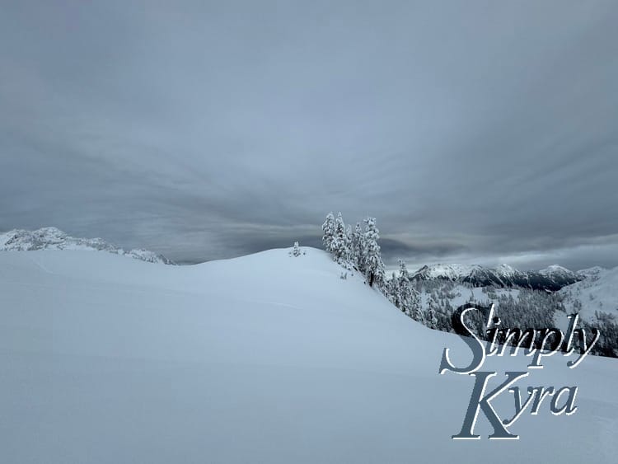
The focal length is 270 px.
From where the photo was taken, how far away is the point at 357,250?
1487 inches

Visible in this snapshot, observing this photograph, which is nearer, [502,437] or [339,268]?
[502,437]

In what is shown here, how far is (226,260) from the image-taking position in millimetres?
38719

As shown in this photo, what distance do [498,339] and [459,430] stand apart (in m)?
3.01

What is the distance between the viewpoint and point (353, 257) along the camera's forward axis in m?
37.8

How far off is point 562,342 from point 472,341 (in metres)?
3.52

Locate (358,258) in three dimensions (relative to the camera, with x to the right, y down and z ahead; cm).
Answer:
(703, 372, 3756)

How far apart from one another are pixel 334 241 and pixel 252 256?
1240cm

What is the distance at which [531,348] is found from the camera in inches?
244

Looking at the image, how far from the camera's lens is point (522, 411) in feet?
15.1

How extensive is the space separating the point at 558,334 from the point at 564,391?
1636 millimetres

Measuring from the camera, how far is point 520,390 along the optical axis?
6.17 meters

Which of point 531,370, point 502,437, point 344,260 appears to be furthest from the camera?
point 344,260

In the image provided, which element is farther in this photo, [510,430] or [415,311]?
[415,311]

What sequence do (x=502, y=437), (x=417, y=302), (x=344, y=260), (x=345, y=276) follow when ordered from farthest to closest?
(x=417, y=302)
(x=344, y=260)
(x=345, y=276)
(x=502, y=437)

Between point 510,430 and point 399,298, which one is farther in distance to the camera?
point 399,298

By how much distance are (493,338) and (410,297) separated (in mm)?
39226

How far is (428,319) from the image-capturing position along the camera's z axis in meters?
48.1

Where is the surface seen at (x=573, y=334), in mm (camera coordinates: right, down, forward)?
(4977, 1920, 5004)

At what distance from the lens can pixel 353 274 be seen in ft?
110

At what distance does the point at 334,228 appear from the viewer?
3731cm

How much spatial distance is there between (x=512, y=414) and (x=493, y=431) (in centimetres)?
104

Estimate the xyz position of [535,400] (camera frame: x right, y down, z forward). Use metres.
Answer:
(4.51, 3.35, 5.31)
